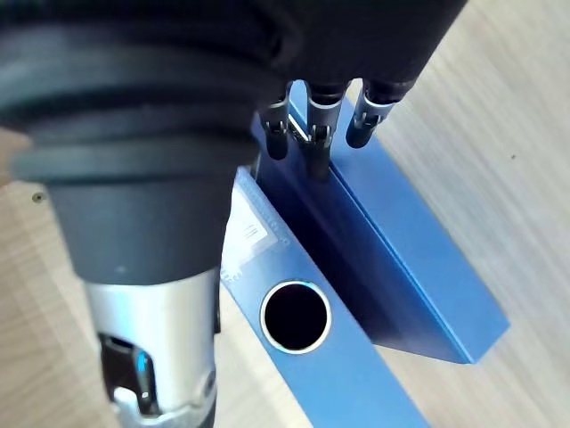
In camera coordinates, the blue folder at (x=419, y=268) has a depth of five inches.
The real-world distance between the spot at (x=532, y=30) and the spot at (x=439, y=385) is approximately twelve inches.
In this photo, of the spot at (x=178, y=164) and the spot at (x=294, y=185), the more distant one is the spot at (x=294, y=185).
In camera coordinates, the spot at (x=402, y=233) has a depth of five inches.
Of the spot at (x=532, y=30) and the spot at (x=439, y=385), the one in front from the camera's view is the spot at (x=532, y=30).
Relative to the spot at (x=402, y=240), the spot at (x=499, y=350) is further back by two inches.
